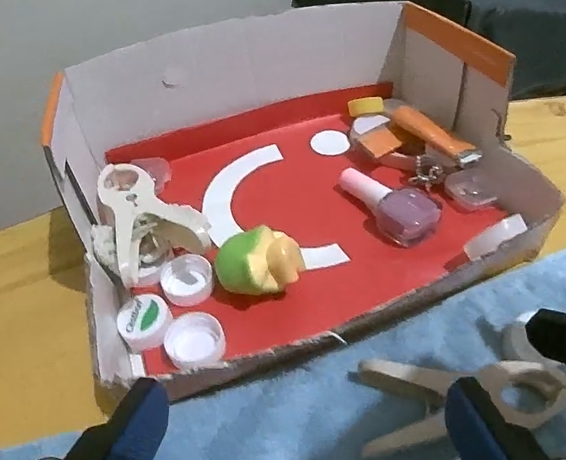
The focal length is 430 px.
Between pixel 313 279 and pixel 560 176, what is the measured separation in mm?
252

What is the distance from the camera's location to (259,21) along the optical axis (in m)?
0.291

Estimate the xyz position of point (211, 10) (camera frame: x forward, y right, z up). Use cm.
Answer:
(103.5, -19.7, 59.8)

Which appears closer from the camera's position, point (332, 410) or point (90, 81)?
point (332, 410)

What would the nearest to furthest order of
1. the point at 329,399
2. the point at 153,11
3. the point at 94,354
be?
the point at 94,354, the point at 329,399, the point at 153,11

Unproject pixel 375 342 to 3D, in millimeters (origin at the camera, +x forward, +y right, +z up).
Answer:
(218, 49, -60)

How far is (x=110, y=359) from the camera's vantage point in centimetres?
18.7

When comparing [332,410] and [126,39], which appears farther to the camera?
[126,39]

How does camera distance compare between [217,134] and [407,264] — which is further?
[217,134]

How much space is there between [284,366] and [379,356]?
0.050m

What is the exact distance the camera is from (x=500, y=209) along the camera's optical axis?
0.906 ft

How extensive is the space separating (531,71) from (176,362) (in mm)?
750

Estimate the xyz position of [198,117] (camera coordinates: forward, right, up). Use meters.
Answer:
(0.324, -0.067, 0.090)

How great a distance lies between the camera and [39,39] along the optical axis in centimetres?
88.6

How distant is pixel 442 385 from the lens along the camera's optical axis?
0.183 m

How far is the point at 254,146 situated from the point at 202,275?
0.141m

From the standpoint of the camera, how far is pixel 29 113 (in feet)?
3.274

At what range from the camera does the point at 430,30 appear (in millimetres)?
295

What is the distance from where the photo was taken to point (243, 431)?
0.189m

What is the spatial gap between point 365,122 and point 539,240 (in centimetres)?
17.1

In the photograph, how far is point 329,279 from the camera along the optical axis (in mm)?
247

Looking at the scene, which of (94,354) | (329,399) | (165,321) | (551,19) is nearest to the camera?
(94,354)
